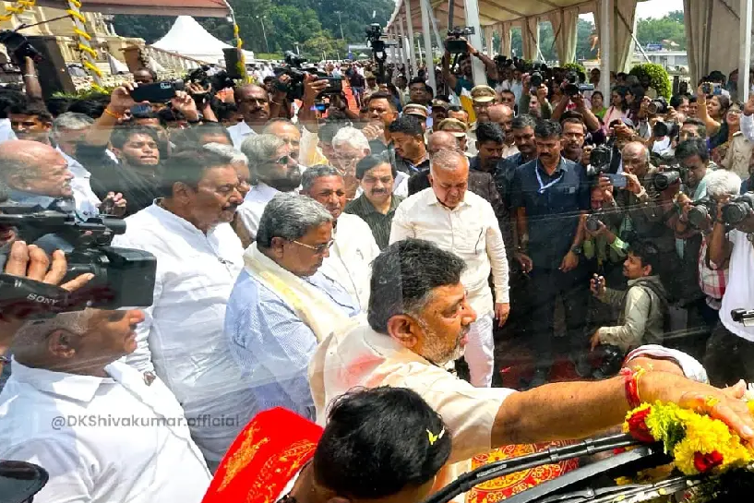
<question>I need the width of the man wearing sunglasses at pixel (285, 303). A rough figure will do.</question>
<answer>40 cm.</answer>
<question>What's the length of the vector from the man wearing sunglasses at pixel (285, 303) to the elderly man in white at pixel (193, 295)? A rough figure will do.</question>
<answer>28 cm.</answer>
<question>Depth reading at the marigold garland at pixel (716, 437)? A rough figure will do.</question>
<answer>113 cm.</answer>
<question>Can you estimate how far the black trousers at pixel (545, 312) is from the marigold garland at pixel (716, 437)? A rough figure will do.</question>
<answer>235 cm.</answer>
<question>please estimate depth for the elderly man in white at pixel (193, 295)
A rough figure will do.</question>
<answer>190 cm.</answer>
